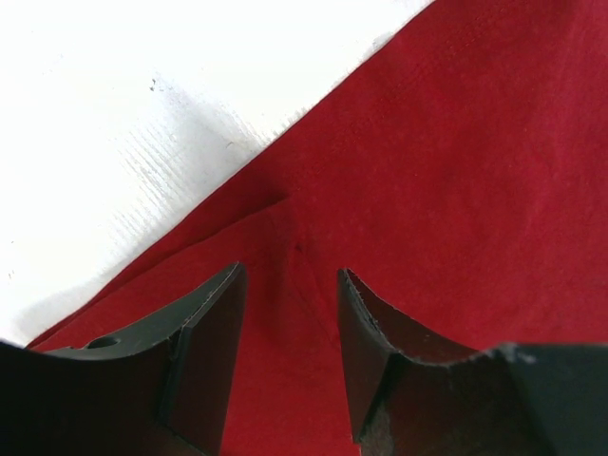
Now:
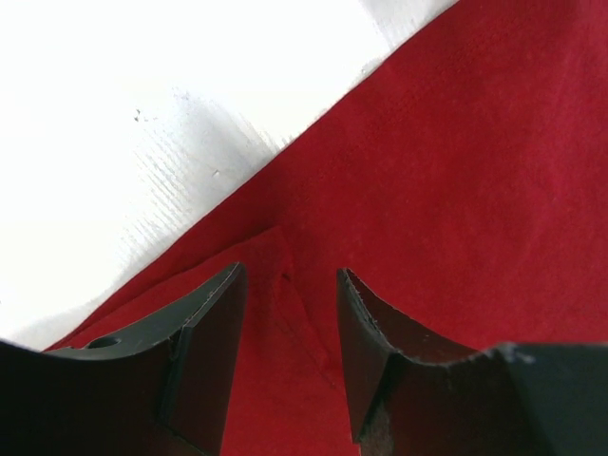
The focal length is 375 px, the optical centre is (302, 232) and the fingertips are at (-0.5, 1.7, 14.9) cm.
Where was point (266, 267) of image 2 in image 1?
[280, 236]
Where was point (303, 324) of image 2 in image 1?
[315, 296]
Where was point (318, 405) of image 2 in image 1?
[328, 375]
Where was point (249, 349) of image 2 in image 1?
[259, 320]
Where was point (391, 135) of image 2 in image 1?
[401, 108]
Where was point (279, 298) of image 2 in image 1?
[293, 268]
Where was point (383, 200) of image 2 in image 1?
[392, 174]
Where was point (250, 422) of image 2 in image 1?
[260, 394]
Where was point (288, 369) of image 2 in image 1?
[299, 340]
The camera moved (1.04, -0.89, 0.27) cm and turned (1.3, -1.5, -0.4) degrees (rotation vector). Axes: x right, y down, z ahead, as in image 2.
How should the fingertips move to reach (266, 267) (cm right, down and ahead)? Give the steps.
In image 1: (280, 236)
Lens distortion: small
Without the rotation = (280, 236) rotated by (-1.3, 1.5, 0.4) degrees = (290, 244)
Shift in x = 290 − 266 = 24 px
Pixels from centre = 290 − 302 = -12 px
Depth = (focal length × move right − pixels from centre × move ahead) ÷ shift = (375 × 1.04 − (-12) × 0.27) ÷ 24 = (390 − (-3.24)) ÷ 24 = 393.24 ÷ 24 = 16.4 cm
Right of the camera = (x − centre x) × depth ÷ focal length = (266 − 302) × 16.4 ÷ 375 = -1.6 cm
Down from the camera = (y − centre y) × depth ÷ focal length = (267 − 232) × 16.4 ÷ 375 = 1.5 cm
Offset = (right, down, depth) − fingertips = (-1.6, 1.5, 16.4) − (-0.5, 1.7, 14.9) = (-1.1, -0.2, 1.5) cm
Between the fingers? maybe
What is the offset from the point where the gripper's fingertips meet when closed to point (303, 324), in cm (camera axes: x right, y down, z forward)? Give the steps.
In image 1: (315, 296)
Lens distortion: small
Without the rotation = (315, 296) rotated by (-1.3, 1.5, 0.4) degrees = (324, 305)
Shift in x = 324 − 303 = 21 px
Pixels from centre = 324 − 302 = 22 px
Depth = (focal length × move right − pixels from centre × move ahead) ÷ shift = (375 × 1.04 − 22 × 0.27) ÷ 21 = (390 − 5.94) ÷ 21 = 384.06 ÷ 21 = 18.3 cm
Right of the camera = (x − centre x) × depth ÷ focal length = (303 − 302) × 18.3 ÷ 375 = 0.0 cm
Down from the camera = (y − centre y) × depth ÷ focal length = (324 − 232) × 18.3 ÷ 375 = 4.5 cm
Offset = (right, down, depth) − fingertips = (0.0, 4.5, 18.3) − (-0.5, 1.7, 14.9) = (0.5, 2.8, 3.4) cm
Between the fingers? no
